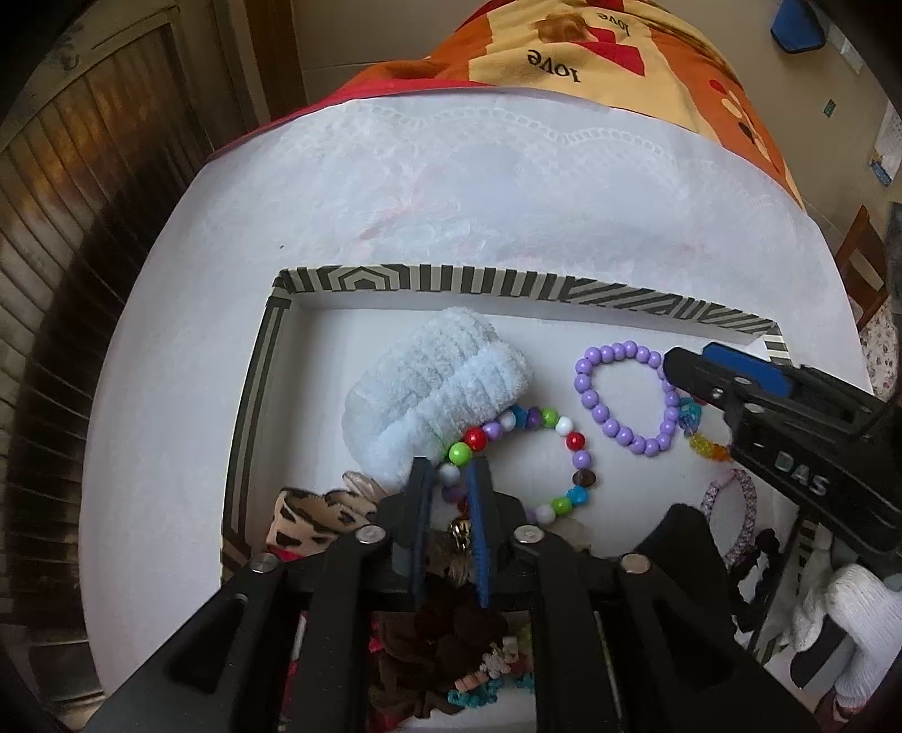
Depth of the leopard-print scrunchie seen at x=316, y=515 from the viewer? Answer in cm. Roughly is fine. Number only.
10
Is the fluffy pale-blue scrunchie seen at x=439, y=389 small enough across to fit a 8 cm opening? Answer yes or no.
Yes.
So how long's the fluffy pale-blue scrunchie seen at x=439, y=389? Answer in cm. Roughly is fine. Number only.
8
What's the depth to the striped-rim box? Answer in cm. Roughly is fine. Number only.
16
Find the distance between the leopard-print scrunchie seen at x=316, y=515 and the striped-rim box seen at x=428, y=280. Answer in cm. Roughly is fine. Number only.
12
